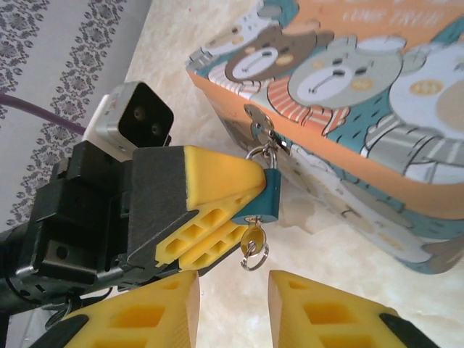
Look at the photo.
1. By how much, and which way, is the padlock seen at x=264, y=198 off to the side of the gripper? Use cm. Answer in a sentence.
The lateral offset of the padlock seen at x=264, y=198 from the gripper fingertips is 1.5 centimetres to the right.
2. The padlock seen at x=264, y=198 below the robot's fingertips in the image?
No.
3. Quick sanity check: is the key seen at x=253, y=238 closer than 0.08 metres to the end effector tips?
yes
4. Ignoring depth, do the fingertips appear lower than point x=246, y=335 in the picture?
No.
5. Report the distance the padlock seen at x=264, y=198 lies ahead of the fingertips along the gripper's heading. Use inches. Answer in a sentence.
Along the tool axis, the padlock seen at x=264, y=198 sits beyond the tool tip by 1.8 inches.
